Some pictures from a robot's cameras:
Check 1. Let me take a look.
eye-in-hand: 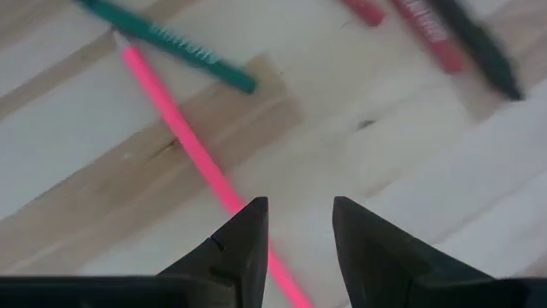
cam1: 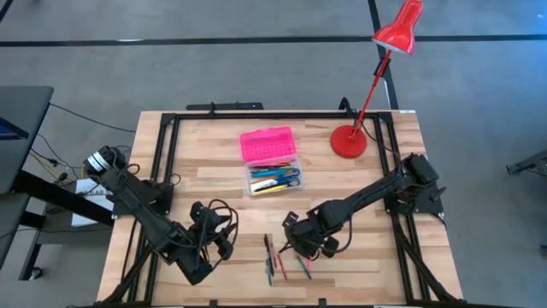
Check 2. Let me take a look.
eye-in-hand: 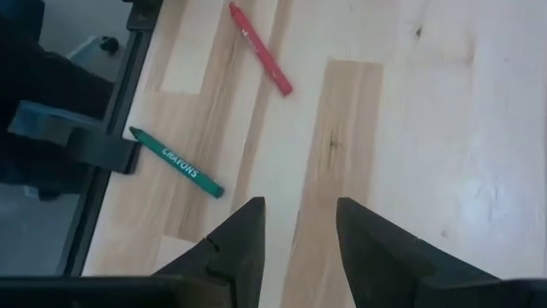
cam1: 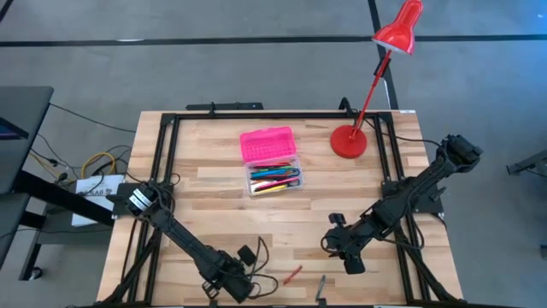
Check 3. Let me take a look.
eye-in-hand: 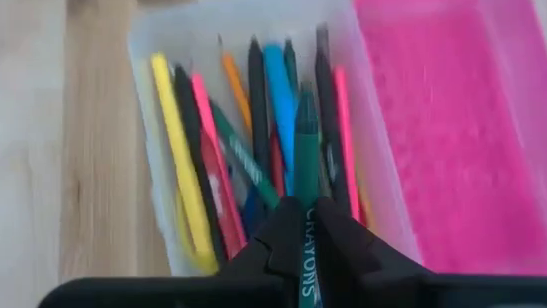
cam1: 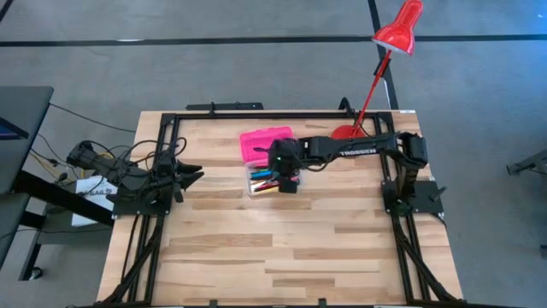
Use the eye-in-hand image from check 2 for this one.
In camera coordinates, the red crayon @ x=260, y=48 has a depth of 23.0 centimeters.
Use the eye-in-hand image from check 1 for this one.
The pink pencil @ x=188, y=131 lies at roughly 15.0 centimeters from the camera.
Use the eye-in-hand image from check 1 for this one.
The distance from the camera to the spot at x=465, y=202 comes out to 17.5 centimeters.
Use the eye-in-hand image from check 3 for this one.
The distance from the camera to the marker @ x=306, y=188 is 10.0 centimeters.
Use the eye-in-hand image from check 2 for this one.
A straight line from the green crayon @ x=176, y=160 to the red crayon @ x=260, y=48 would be 9.8 centimeters long.
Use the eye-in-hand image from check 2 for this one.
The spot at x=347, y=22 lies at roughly 22.5 centimeters from the camera.
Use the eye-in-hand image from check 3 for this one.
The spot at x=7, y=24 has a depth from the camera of 20.0 centimeters.
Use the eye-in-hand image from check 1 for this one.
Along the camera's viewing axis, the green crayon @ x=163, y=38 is 14.4 centimeters out.
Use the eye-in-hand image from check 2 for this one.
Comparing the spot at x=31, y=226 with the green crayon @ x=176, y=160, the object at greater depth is the spot at x=31, y=226.
